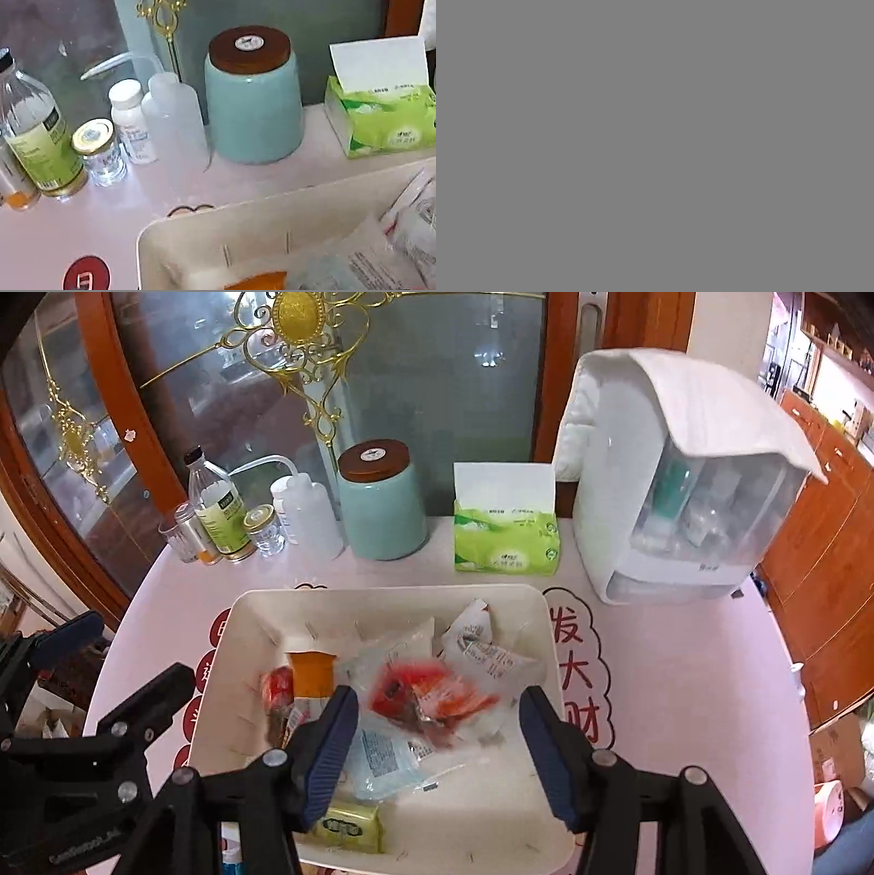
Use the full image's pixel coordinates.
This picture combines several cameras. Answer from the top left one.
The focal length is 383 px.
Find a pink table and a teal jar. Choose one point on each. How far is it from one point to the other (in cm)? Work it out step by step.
Pink table: pixel (3, 266), depth ≈ 39.0 cm
Teal jar: pixel (254, 98), depth ≈ 37.7 cm
Gap in the image plane ≈ 34.9 cm
Depth gap = 39.0 - 37.7 = 1.3 cm
Straight-line distance = √(gap in the image plane² + depth gap²) = √(34.9² + 1.3²) = 34.9 cm
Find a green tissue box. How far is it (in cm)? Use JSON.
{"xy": [385, 117], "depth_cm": 39.8}
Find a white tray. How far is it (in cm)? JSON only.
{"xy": [301, 196], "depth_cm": 31.5}
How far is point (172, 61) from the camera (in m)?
0.46
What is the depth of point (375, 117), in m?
0.40
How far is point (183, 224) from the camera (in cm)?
30.9
